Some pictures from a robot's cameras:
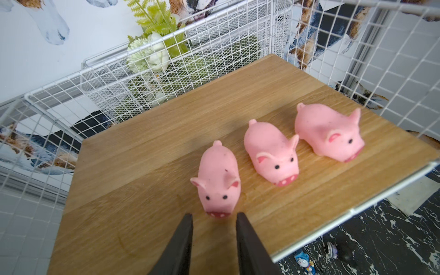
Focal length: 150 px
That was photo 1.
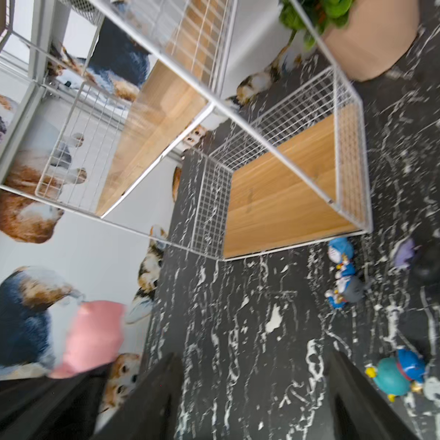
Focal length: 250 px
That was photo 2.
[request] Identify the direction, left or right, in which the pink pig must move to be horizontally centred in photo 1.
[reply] left
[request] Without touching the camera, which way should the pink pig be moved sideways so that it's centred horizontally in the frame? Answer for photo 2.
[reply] right
